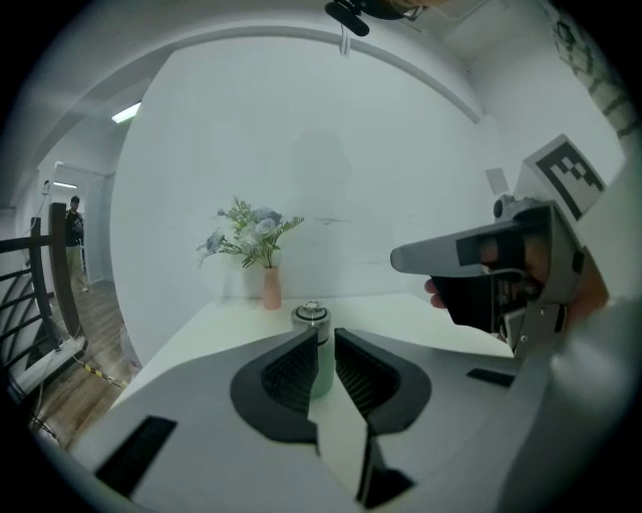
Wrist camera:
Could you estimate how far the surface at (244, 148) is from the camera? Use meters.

0.420 m, roughly.

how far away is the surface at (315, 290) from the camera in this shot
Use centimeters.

It's about 54.4 cm away.

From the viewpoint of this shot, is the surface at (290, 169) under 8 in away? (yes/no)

No

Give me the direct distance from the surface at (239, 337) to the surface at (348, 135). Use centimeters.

roughly 73.9 cm

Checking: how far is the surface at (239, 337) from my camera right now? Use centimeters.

That's 29.7 cm.

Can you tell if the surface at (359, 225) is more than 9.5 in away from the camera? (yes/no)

Yes

